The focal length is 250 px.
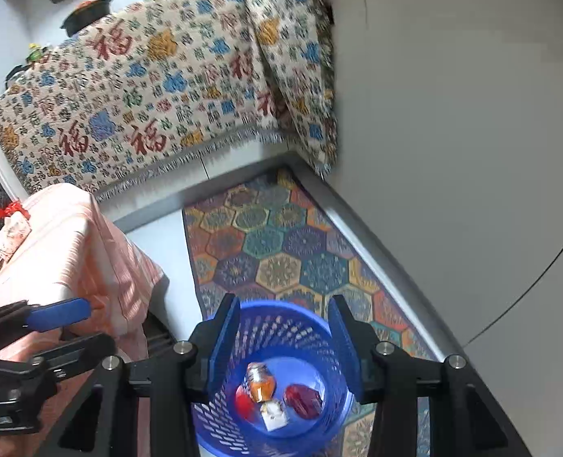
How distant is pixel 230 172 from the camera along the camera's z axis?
94.2 cm

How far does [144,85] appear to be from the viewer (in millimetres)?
575

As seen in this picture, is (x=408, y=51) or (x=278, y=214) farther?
(x=278, y=214)

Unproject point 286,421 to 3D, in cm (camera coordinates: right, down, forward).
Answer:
(1.0, 38.5, 39.2)

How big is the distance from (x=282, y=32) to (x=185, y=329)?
0.810 meters

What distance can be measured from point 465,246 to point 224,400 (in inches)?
20.10

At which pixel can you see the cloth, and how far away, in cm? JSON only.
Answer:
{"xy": [156, 94], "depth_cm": 61.1}

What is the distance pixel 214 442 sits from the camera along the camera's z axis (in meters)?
0.247

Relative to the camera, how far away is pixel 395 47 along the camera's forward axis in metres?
0.289

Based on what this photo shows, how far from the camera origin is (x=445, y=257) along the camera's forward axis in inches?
15.10

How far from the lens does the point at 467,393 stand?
0.047m

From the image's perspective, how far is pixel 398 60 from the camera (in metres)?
0.299

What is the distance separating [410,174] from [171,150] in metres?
0.712

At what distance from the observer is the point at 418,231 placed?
0.440 metres

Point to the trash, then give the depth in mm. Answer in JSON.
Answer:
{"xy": [274, 417], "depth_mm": 398}

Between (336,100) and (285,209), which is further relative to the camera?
(285,209)

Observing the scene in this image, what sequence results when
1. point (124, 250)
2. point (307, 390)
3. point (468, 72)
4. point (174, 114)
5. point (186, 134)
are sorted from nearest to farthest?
1. point (468, 72)
2. point (307, 390)
3. point (124, 250)
4. point (174, 114)
5. point (186, 134)

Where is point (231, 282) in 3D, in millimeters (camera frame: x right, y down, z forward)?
(-145, 155, 700)

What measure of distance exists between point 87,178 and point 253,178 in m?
0.659
